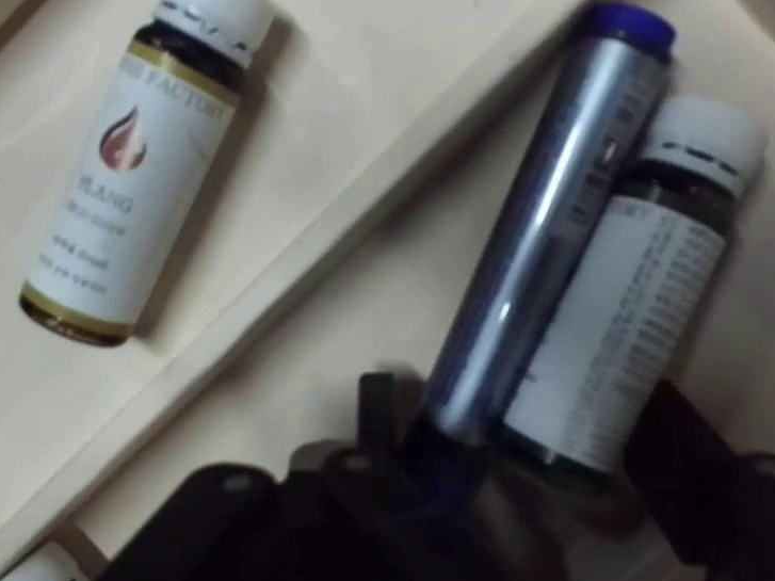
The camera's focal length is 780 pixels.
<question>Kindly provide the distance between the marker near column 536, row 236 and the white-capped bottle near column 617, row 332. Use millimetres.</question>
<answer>About 24 millimetres.</answer>
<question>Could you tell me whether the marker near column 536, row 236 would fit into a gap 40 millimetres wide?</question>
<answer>yes</answer>
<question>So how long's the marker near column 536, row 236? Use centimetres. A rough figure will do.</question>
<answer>I'd guess 9 centimetres.</answer>
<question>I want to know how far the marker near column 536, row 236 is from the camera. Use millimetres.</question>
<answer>The depth is 153 millimetres.</answer>
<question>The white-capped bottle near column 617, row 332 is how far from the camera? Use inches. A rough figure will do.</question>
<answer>6 inches from the camera.</answer>
